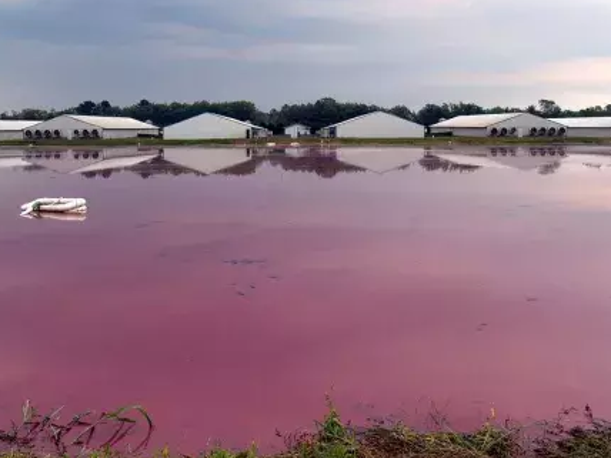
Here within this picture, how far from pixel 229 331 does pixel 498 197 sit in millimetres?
12692

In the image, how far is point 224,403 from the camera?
570cm

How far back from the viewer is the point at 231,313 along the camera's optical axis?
26.6 feet

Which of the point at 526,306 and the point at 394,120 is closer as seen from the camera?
the point at 526,306

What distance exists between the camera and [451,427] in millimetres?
5276

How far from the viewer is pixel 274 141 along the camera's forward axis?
52060mm

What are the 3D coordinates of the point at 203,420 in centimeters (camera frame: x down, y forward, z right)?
(162, 540, -86)

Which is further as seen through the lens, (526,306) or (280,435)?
(526,306)

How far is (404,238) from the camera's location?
40.8 ft

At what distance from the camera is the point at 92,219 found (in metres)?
14.8

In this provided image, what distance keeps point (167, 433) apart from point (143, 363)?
1490 millimetres

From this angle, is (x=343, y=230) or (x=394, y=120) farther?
(x=394, y=120)

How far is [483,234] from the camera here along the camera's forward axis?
12.8m

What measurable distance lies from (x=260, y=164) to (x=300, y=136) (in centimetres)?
3602

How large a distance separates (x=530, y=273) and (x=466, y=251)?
156 centimetres

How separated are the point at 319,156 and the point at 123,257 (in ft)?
86.7

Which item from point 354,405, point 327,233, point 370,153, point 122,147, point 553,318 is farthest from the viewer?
point 122,147

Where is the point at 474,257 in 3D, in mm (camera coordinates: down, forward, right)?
(480, 10897, 2841)

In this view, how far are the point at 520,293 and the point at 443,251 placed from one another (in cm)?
253

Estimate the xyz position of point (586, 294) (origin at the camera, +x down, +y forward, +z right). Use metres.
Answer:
(0.89, 8.82, 3.79)

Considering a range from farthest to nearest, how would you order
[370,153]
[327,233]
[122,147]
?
[122,147] > [370,153] > [327,233]

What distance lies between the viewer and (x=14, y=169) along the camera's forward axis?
28.7 metres

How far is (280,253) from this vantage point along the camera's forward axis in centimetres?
1139
